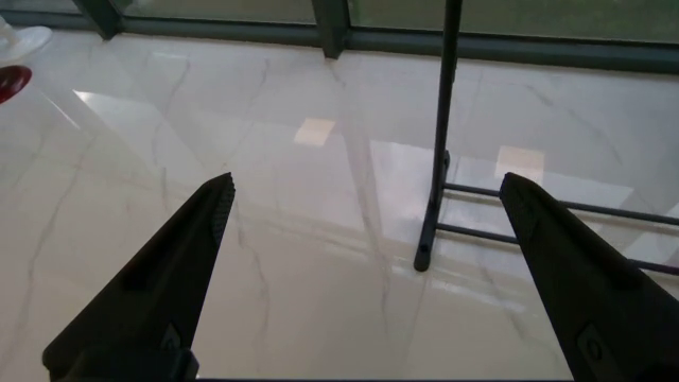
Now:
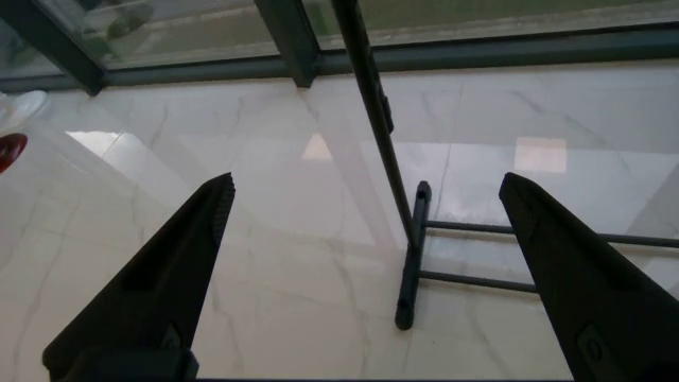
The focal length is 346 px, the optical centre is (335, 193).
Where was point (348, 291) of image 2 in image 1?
[371, 237]
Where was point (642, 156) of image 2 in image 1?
[631, 149]
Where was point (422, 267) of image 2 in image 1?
[440, 220]
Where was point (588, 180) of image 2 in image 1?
[585, 164]
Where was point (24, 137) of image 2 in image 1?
[29, 71]
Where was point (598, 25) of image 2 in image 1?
[605, 38]
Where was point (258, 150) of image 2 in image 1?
[285, 109]
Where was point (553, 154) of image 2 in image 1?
[557, 140]
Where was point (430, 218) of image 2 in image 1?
[448, 180]
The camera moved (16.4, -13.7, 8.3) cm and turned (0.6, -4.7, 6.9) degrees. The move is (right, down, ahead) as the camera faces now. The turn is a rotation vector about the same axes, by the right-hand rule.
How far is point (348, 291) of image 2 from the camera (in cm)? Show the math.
Same point in image 1: (371, 237)
Lens distortion: small
Without the rotation = (371, 237) rotated by (-0.6, 4.7, -6.9) degrees = (405, 235)
Shift in x = 405 - 348 = 57 px
Pixels from centre = 405 - 335 = 70 px
Depth = (focal length · move right - pixels from centre · move ahead) / shift = (346 · 16.4 - 70 · 8.3) / 57 = (5674.4 - 581) / 57 = 5093.4 / 57 = 89.4 cm
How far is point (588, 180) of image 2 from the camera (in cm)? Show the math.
Same point in image 1: (585, 164)
Lens distortion: small
Without the rotation = (585, 164) rotated by (-0.6, 4.7, -6.9) degrees = (625, 132)
Shift in y = 132 - 180 = -48 px
Pixels from centre = 132 - 193 = -61 px
Depth = (focal length · move down - pixels from centre · move ahead) / shift = (346 · (-13.7) - (-61) · 8.3) / (-48) = (-4740.2 - (-506.3)) / (-48) = -4233.9 / (-48) = 88.2 cm
